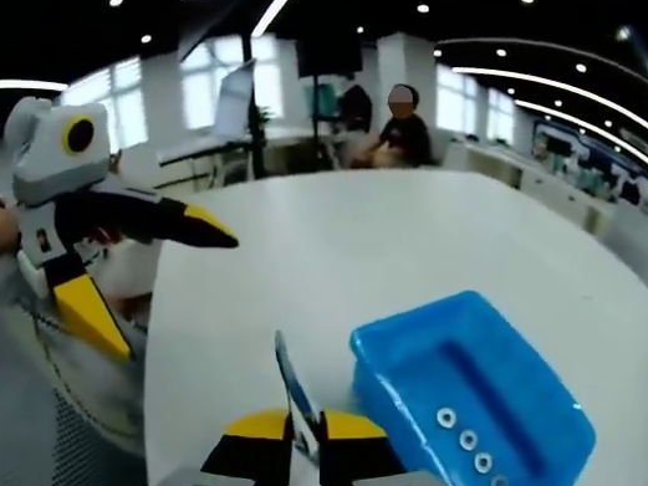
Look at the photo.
> Locate a blue container with one point. Format: JSON
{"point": [412, 323]}
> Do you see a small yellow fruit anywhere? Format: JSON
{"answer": false}
> Identify whichever of point (437, 367) and the worktop seen at (399, 239) lies farther from the camera. Format: JSON
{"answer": "worktop seen at (399, 239)"}
